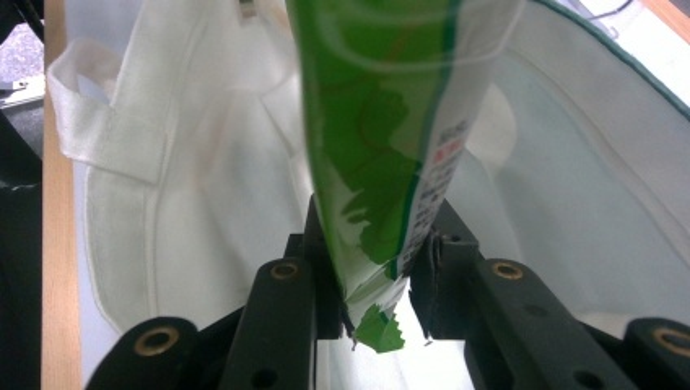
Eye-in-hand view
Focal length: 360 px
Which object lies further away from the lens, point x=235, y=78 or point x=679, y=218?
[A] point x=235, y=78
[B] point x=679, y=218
A

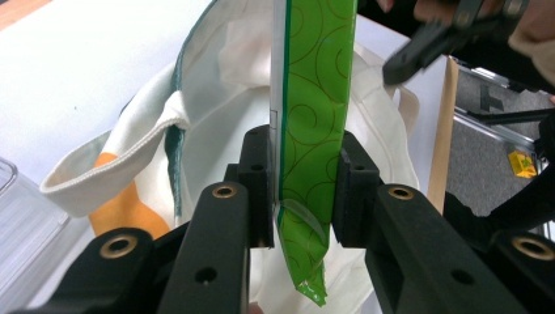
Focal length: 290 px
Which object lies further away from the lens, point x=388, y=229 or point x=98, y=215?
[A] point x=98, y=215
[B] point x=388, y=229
A

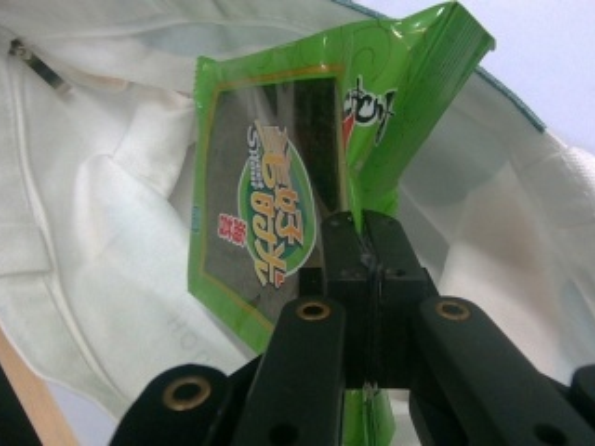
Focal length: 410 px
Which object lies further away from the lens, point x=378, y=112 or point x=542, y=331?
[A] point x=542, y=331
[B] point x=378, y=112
A

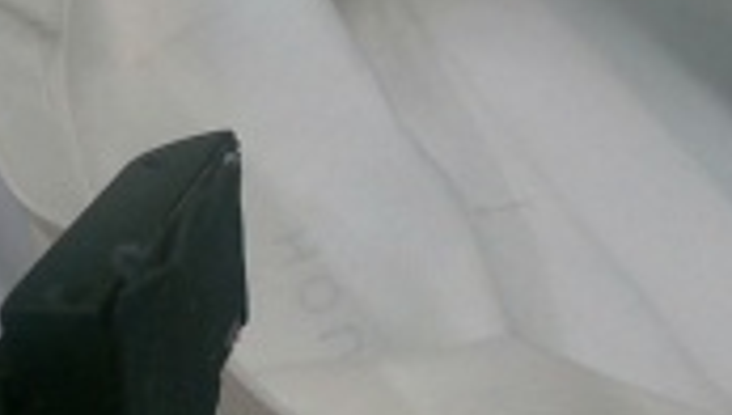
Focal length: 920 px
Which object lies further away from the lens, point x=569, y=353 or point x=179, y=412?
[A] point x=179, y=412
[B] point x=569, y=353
B

